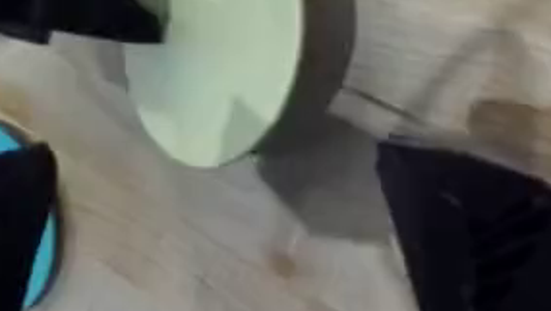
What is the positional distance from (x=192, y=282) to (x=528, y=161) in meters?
0.162

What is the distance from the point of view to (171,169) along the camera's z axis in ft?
1.107

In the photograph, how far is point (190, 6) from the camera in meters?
0.301

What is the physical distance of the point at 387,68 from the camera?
28.8 cm

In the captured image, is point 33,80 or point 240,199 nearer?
point 240,199

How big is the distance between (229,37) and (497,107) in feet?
0.353

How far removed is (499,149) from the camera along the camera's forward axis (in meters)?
0.275

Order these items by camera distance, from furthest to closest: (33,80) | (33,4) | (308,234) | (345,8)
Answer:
(33,80)
(308,234)
(345,8)
(33,4)

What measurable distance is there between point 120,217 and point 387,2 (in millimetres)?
169

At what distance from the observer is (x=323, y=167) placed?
305mm

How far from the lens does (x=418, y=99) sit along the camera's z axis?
284 millimetres

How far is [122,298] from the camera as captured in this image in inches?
14.20

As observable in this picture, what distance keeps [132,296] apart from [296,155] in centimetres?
11.9

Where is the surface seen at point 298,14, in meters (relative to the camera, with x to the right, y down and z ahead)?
(0.009, -0.054, 0.266)

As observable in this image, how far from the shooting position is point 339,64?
0.295 meters

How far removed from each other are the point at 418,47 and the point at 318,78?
0.043m

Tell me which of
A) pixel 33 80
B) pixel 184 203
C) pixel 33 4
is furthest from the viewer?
pixel 33 80

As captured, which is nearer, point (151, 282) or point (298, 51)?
point (298, 51)

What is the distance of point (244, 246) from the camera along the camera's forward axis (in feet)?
1.071

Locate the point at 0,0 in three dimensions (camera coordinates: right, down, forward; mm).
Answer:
(-102, -57, 252)

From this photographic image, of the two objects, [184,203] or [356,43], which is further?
[184,203]

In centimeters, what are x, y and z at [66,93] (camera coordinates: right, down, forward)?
(-10.9, -3.2, 35.9)

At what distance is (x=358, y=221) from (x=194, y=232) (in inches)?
3.21
